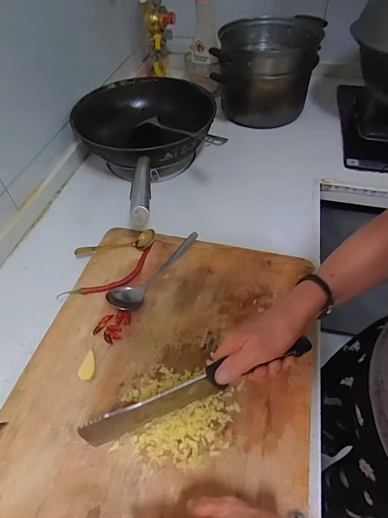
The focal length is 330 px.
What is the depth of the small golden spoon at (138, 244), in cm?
59.9
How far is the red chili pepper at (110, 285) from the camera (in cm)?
55.3
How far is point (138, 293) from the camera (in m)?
0.547
